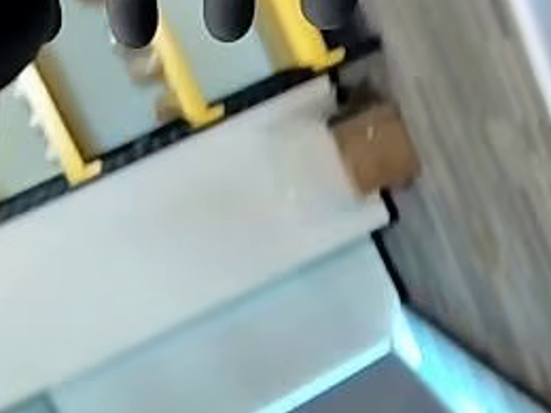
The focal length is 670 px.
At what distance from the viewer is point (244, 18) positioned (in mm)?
189

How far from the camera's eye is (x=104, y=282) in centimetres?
177.3

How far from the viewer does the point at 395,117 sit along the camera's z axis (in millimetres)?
1571

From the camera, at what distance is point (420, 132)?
4.893 feet

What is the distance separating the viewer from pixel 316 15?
178 millimetres

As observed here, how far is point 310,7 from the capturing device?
177mm
